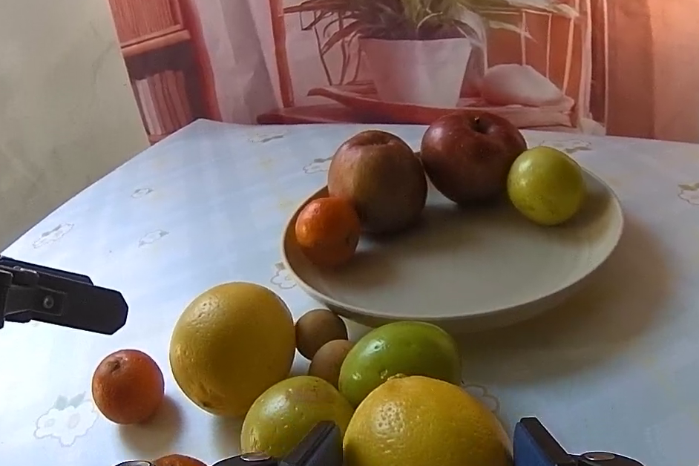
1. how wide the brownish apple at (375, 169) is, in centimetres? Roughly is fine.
approximately 7 centimetres
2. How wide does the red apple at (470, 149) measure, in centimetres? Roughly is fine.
approximately 6 centimetres
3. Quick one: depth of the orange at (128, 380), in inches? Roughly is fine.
approximately 9 inches
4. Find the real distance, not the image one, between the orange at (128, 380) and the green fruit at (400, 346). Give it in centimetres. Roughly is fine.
approximately 13 centimetres
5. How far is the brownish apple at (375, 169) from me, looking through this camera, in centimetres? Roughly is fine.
approximately 32 centimetres
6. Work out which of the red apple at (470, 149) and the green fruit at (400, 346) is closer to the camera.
the green fruit
